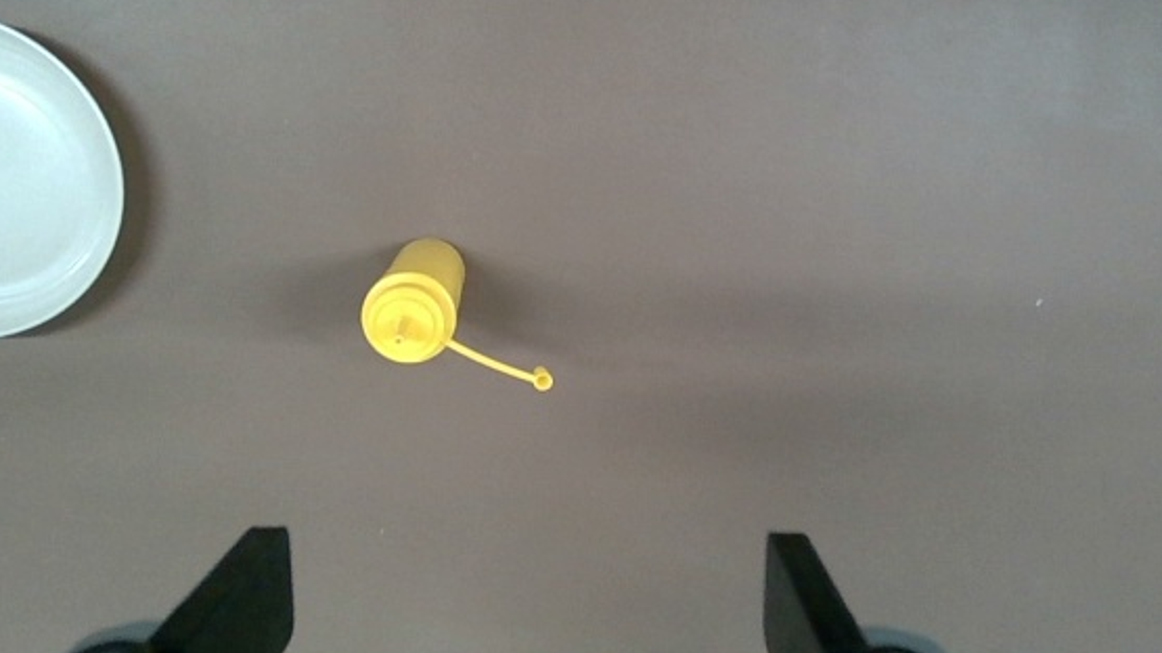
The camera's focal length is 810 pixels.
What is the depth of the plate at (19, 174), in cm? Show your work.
Actual size ~ 18.3 cm
Opposite edges: (18, 34), (18, 331)
Size in pixels = 331 - 34 = 297 px
Depth = focal length * actual size / size in pixels = 810 * 18.3 / 297 = 49.9 cm
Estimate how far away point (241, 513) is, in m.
0.56
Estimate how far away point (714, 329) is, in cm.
57.8
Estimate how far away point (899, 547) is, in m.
0.63
